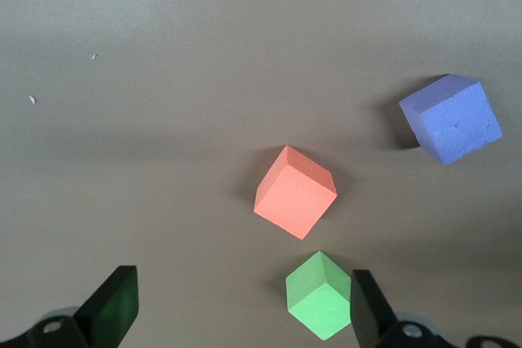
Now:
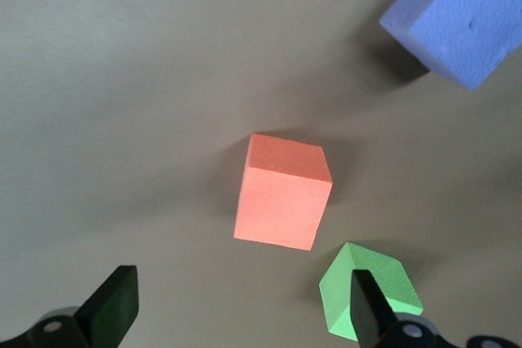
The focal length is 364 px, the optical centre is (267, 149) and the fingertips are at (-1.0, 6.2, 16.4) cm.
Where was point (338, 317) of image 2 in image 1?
[299, 301]
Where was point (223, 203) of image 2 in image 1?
[243, 188]
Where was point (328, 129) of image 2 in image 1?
[339, 161]
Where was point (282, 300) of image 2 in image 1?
[252, 283]
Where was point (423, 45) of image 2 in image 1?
[425, 126]
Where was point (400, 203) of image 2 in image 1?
[368, 234]
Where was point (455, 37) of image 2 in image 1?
[445, 129]
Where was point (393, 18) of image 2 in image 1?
[410, 103]
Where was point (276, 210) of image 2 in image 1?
[292, 201]
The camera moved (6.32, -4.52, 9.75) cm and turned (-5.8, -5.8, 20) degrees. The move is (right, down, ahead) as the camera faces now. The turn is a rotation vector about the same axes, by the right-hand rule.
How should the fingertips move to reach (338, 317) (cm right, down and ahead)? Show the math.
Match in image 1: (299, 301)
Lens distortion: small
Corrected for the turn = (299, 301) rotated by (5.8, 5.8, -20) degrees = (378, 237)
Shift in y = 237 - 317 = -80 px
Pixels from centre = 237 - 149 = 88 px
Depth = (focal length * move down - pixels from centre * move ahead) / shift = (364 * (-4.52) - 88 * 9.75) / (-80) = (-1645.28 - 858) / (-80) = -2503.28 / (-80) = 31.3 cm
Right of the camera = (x - centre x) * depth / focal length = (338 - 267) * 31.3 / 364 = 6.1 cm
Down from the camera = (y - centre y) * depth / focal length = (317 - 149) * 31.3 / 364 = 14.4 cm
From the fingertips = (right, down, depth) - fingertips = (6.1, 14.4, 31.3) - (-1.0, 6.2, 16.4) = (7.1, 8.2, 14.9) cm
Between the fingers? no
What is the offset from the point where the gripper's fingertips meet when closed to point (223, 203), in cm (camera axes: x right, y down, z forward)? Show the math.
Match in image 1: (243, 188)
Lens distortion: small
Corrected for the turn = (243, 188) rotated by (5.8, 5.8, -20) degrees = (288, 151)
Shift in x = 288 - 223 = 65 px
Pixels from centre = 288 - 267 = 21 px
Depth = (focal length * move right - pixels from centre * move ahead) / shift = (364 * 6.32 - 21 * 9.75) / 65 = (2300.48 - 204.75) / 65 = 2095.73 / 65 = 32.2 cm
Right of the camera = (x - centre x) * depth / focal length = (223 - 267) * 32.2 / 364 = -3.9 cm
Down from the camera = (y - centre y) * depth / focal length = (203 - 149) * 32.2 / 364 = 4.8 cm
From the fingertips = (right, down, depth) - fingertips = (-3.9, 4.8, 32.2) - (-1.0, 6.2, 16.4) = (-2.9, -1.4, 15.8) cm
Between the fingers? no
